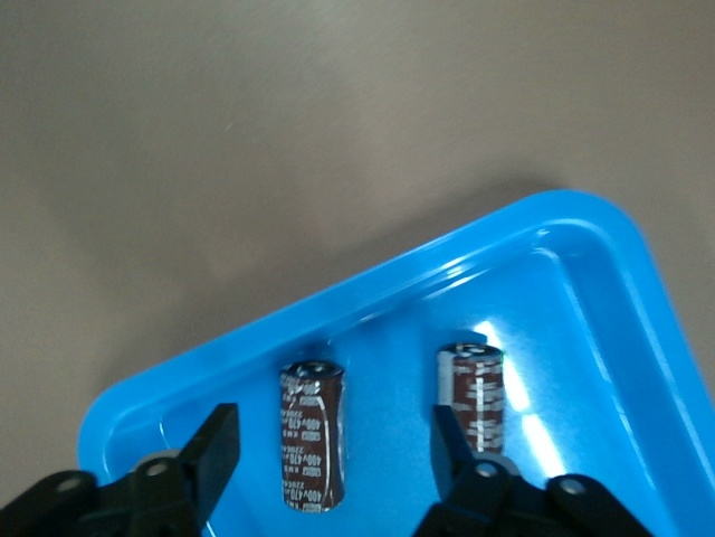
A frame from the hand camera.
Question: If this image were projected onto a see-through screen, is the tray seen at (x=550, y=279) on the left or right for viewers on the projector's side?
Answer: right

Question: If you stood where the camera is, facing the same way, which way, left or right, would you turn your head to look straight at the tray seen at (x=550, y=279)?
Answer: right

